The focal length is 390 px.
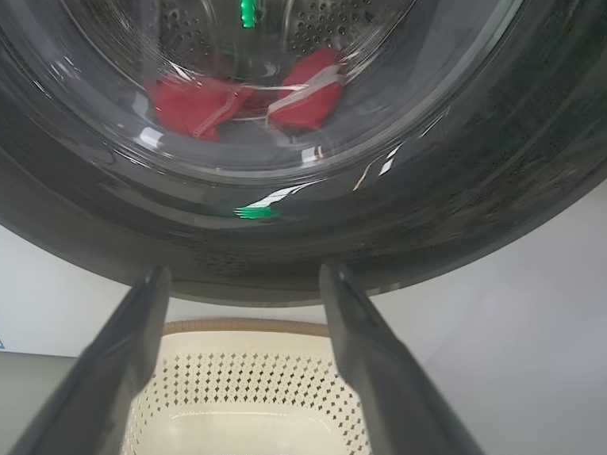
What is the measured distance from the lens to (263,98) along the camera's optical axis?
0.314m

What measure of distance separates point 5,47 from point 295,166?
211 mm

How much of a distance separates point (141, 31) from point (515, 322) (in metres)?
0.730

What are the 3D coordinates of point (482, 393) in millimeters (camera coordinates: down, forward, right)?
(236, 591, 251)

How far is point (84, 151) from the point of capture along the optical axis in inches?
9.94

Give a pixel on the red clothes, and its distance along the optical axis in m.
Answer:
(198, 104), 0.300 m

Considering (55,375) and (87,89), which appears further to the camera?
(55,375)

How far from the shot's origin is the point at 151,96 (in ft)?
0.940

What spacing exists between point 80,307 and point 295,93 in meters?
0.300

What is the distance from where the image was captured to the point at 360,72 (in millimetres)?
303

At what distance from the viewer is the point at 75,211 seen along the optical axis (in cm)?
25.0

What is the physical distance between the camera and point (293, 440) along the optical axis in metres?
0.464

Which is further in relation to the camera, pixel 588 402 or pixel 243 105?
pixel 588 402

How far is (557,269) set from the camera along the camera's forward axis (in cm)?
87.3

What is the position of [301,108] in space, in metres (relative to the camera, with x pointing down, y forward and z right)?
(-0.094, 0.306, -0.001)

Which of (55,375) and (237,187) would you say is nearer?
(237,187)

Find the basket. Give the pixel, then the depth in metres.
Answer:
[245,326], 0.403 metres

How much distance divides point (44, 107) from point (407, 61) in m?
0.253

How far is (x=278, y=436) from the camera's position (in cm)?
46.1
